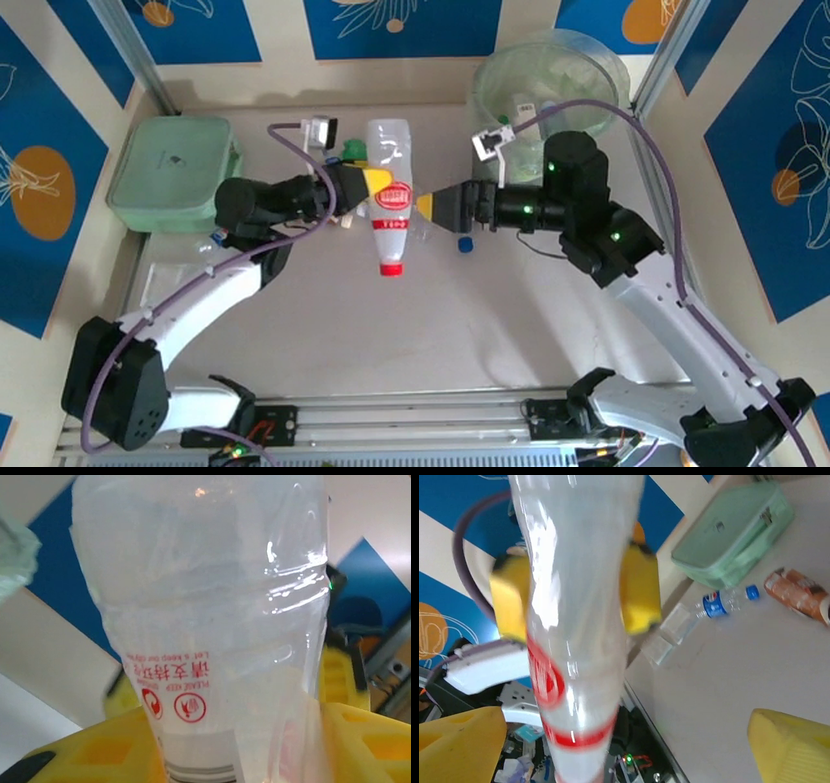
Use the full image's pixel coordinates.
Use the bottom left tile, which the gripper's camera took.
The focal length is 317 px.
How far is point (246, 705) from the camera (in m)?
0.066
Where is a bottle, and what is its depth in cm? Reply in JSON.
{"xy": [216, 608], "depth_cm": 6.5}
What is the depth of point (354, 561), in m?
0.772
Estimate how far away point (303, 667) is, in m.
0.074
